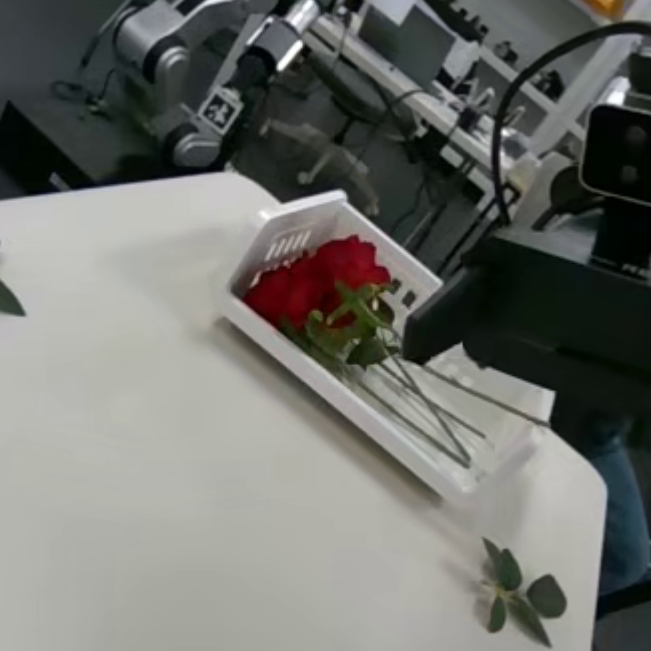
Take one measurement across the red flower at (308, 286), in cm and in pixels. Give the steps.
True size: about 14.6 cm
Endpoints: (258, 314), (375, 251)
Apparent size = sqrt((375 - 258)^2 + (314 - 251)^2) = 133 px
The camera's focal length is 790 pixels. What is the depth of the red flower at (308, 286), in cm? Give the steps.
Depth = focal length * true size / apparent size = 790 * 14.6 / 133 = 86.7 cm
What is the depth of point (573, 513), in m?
1.012
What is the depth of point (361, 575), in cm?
66.5
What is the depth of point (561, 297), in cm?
34.3
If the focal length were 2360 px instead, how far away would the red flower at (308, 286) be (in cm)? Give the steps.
Depth = focal length * true size / apparent size = 2360 * 14.6 / 133 = 259.1 cm
